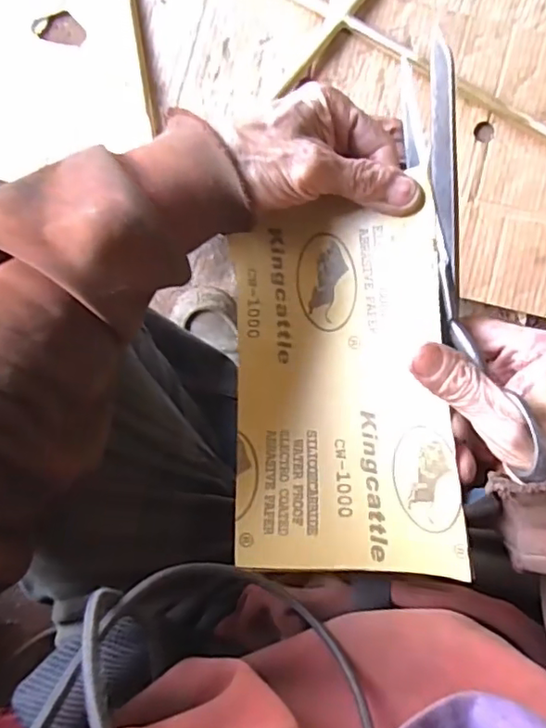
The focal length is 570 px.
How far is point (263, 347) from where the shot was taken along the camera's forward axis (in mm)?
369

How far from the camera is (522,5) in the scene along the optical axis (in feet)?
2.002

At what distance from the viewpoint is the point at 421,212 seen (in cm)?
30.6

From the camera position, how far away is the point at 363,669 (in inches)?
12.21

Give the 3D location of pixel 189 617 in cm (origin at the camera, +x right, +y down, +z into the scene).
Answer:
(-5.4, 16.3, 38.6)

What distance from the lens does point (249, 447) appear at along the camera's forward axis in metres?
0.362

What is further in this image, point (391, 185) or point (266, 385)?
point (266, 385)

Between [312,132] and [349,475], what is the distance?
0.197m

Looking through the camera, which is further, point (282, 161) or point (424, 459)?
point (424, 459)

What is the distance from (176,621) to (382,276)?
0.845ft

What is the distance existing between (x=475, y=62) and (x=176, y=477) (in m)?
0.553

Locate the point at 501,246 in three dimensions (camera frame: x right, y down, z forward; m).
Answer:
(0.254, -0.131, 0.620)

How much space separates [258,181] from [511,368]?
16.9cm

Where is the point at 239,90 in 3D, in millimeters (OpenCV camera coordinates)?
(-39, -319, 643)

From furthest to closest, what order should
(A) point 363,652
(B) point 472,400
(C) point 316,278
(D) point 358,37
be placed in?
(D) point 358,37
(C) point 316,278
(A) point 363,652
(B) point 472,400

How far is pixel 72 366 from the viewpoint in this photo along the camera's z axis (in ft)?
0.939

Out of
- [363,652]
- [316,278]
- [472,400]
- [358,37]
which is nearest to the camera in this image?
[472,400]

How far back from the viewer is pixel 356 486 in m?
0.343

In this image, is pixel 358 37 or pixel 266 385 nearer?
pixel 266 385

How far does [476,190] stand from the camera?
2.045 feet

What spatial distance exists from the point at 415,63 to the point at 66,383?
1.806 feet

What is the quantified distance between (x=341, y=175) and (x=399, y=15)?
0.454 meters

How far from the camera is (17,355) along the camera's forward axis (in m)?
0.263
